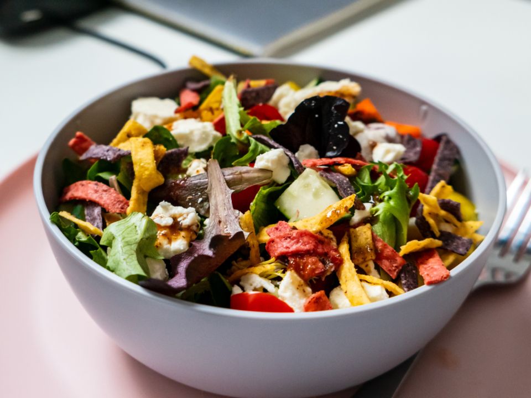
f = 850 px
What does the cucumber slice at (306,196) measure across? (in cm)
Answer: 2 cm
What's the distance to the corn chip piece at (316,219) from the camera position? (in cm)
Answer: 30 cm
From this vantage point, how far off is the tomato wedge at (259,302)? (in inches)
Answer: 11 in
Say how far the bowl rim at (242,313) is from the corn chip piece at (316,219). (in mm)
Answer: 54 mm
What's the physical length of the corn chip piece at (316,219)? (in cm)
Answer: 4 cm
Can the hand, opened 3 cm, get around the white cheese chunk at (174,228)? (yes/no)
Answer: yes
